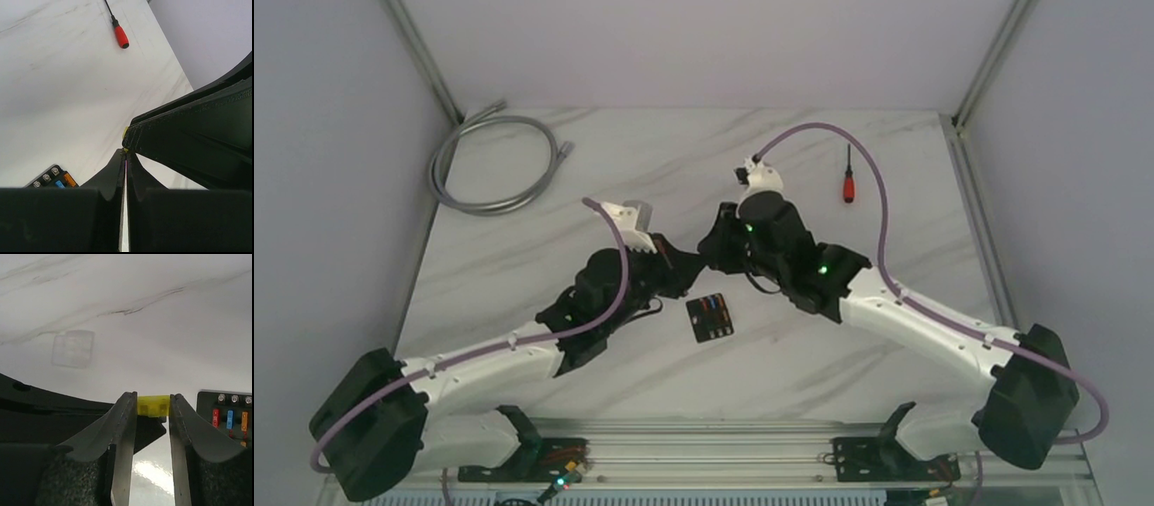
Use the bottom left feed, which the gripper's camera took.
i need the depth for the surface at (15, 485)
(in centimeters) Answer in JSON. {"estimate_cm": 3.3}
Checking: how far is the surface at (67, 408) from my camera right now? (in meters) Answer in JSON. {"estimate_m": 0.152}
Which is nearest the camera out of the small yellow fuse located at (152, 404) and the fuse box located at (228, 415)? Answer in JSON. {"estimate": "small yellow fuse"}
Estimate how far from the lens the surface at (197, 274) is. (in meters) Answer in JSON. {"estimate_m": 0.344}
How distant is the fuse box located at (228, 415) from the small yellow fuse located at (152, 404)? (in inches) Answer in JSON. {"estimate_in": 6.7}
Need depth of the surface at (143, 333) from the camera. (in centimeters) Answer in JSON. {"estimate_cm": 38.2}
